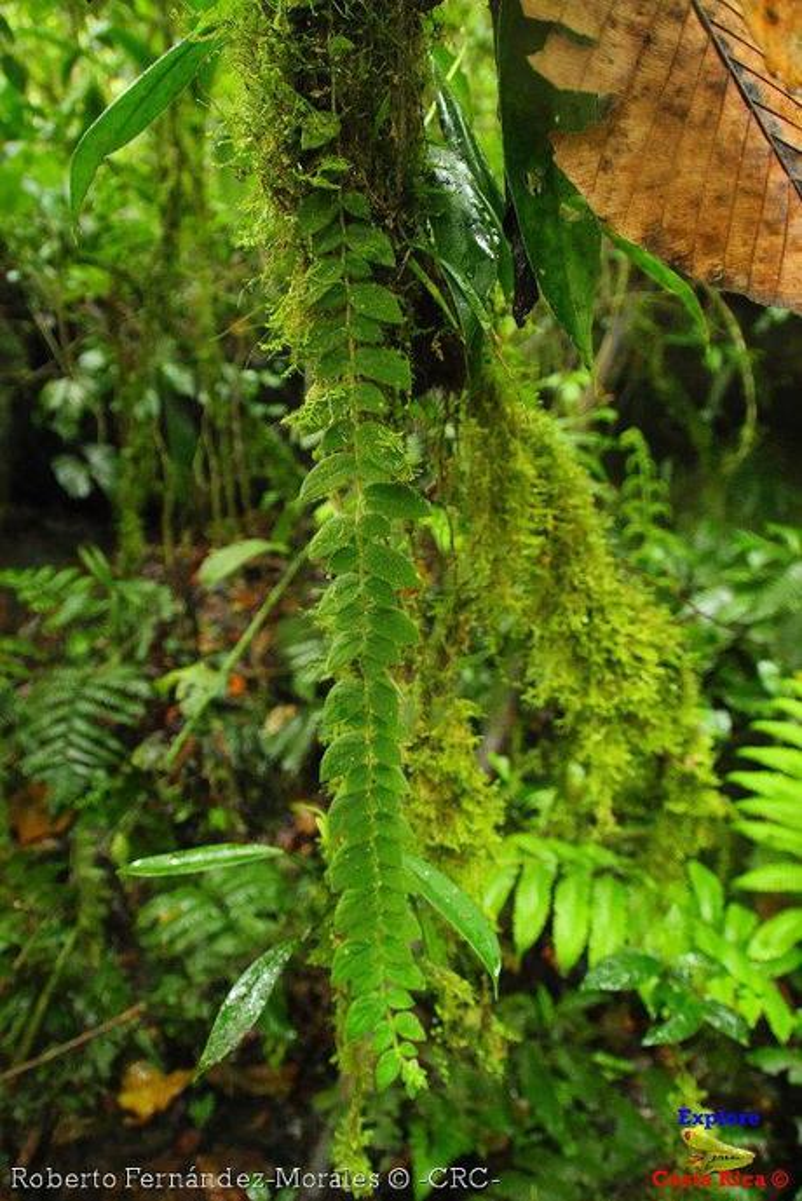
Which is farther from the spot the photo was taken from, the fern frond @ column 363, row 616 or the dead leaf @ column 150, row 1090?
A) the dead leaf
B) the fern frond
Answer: A
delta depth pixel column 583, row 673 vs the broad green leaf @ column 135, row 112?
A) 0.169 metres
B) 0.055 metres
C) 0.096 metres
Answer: A
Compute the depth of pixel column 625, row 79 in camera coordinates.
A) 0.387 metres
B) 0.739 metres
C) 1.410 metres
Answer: A
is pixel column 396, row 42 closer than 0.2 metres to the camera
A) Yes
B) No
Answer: B
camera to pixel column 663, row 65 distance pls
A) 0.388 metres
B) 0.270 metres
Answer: A
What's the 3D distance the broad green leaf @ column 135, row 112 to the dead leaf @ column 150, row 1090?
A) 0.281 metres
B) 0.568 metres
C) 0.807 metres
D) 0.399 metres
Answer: C
